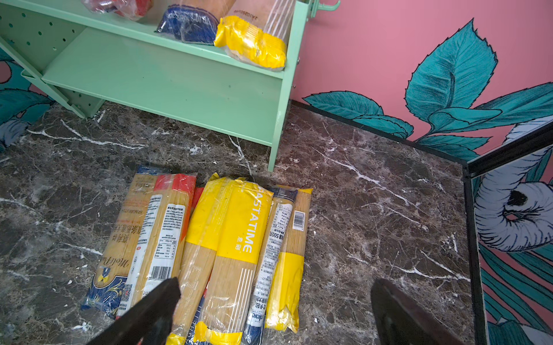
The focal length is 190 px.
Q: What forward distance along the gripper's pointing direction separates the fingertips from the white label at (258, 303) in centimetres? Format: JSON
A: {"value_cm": 14.8}
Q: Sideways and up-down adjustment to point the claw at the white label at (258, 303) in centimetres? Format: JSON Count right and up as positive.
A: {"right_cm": -2.5, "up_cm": -24.7}
